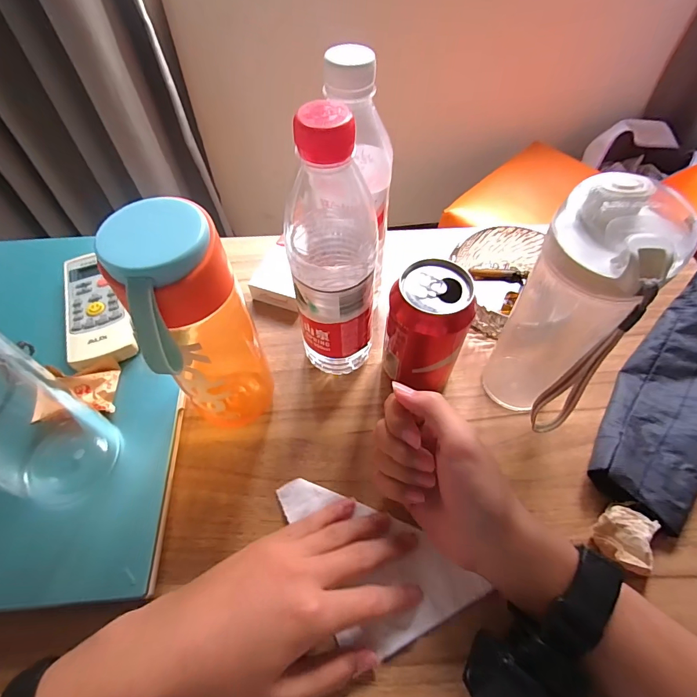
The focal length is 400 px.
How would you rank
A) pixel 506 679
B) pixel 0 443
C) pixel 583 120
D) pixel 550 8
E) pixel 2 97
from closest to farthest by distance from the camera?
1. pixel 506 679
2. pixel 0 443
3. pixel 2 97
4. pixel 550 8
5. pixel 583 120

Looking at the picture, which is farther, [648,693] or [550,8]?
[550,8]

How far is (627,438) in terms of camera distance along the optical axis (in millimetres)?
320

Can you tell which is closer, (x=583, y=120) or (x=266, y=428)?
(x=266, y=428)

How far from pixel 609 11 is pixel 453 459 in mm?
1499

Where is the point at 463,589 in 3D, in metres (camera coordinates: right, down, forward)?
(0.080, 0.169, 0.280)

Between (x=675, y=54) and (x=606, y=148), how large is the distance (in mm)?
311

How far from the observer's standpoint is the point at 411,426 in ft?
0.87

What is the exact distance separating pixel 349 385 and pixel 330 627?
18.9cm

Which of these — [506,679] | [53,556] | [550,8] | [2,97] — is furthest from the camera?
[550,8]

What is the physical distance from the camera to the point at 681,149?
3.844ft

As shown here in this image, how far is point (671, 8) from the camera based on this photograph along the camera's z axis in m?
1.05

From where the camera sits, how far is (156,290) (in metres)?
0.20

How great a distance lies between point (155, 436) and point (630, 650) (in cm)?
33.7

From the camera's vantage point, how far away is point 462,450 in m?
0.24

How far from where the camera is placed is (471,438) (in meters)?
0.24

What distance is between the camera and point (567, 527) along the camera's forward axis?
303mm

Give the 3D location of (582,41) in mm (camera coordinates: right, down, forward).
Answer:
(703, -922, 1196)

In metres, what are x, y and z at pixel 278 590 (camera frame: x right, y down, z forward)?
(-0.042, 0.144, 0.236)

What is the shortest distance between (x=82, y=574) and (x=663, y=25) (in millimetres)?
1664

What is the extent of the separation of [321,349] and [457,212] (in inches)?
30.67

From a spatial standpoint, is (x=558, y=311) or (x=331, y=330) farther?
(x=558, y=311)

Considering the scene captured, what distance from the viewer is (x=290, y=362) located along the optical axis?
1.269 ft
